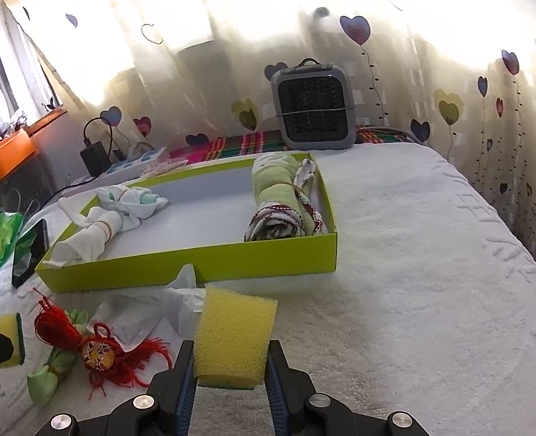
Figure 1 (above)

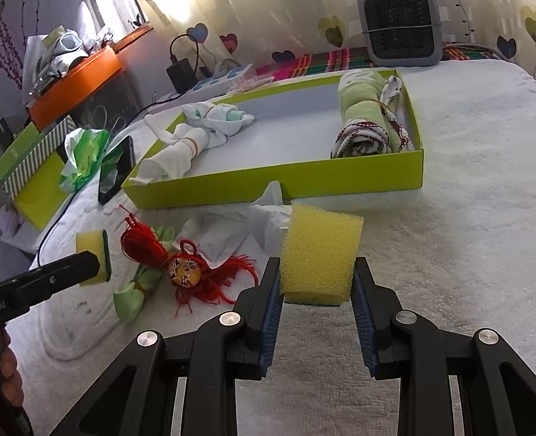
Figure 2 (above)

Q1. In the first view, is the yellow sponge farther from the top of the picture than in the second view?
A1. yes

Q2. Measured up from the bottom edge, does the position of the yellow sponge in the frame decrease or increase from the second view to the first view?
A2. decrease

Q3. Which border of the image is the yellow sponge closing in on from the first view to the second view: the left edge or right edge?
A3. right edge

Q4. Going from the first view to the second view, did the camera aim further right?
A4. no

